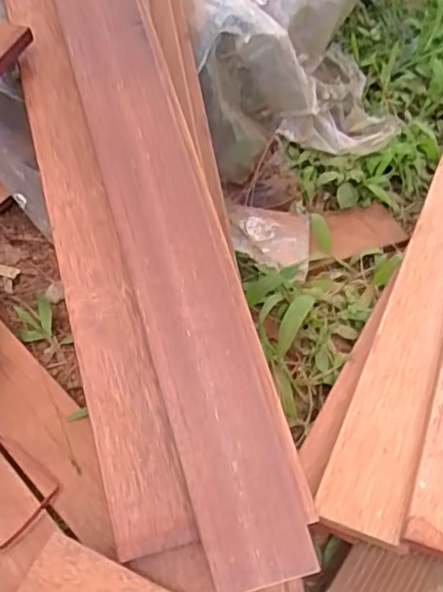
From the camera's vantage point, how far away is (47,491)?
467mm

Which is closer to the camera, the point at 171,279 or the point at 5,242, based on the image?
the point at 171,279

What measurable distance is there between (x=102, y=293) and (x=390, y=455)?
0.24 metres

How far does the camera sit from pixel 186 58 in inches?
22.59

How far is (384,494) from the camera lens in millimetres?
399

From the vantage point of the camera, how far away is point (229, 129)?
640mm

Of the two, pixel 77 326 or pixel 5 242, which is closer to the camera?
pixel 77 326

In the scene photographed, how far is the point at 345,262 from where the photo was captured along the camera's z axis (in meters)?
0.63

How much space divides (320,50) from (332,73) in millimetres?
60

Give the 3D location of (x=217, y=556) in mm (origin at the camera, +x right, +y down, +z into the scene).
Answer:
(-2, 158, 360)

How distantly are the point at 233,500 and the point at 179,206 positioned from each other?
0.21m

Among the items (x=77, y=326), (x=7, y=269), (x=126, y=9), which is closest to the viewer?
(x=77, y=326)

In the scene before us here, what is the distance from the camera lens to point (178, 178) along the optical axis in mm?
460

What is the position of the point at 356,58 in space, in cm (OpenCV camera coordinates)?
(16.7, -29.1, 78.7)

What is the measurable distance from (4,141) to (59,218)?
15.2 centimetres

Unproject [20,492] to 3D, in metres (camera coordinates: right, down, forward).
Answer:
(-0.155, 0.152, 0.465)

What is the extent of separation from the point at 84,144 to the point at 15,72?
11.5 cm

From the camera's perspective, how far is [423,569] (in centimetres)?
40.4

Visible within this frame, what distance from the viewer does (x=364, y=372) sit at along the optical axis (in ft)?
1.55

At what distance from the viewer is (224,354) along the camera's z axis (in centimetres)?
40.9

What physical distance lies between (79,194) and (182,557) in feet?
0.94

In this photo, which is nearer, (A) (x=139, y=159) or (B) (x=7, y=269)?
(A) (x=139, y=159)

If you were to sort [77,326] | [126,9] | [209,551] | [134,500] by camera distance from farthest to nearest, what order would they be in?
[126,9] > [77,326] > [134,500] > [209,551]
